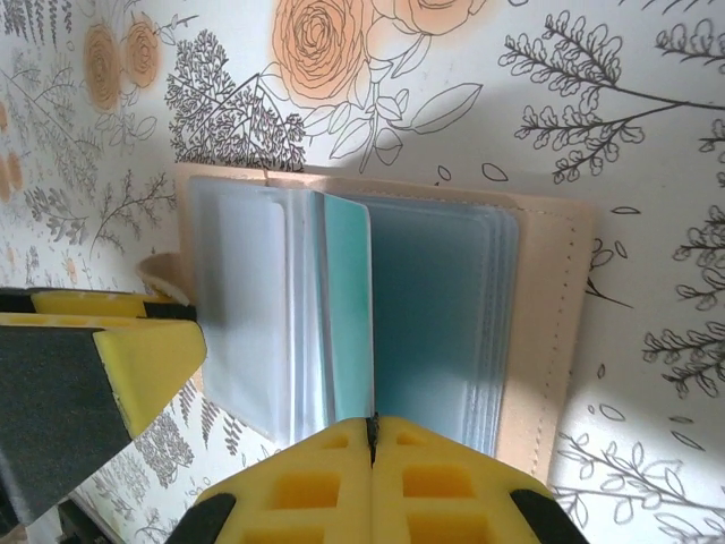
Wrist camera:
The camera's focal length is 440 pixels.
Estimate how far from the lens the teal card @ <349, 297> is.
13.0 centimeters.
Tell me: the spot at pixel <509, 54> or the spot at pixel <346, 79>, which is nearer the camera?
The spot at pixel <509, 54>.
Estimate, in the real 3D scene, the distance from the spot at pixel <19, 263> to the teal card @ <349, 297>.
36.9 centimeters.
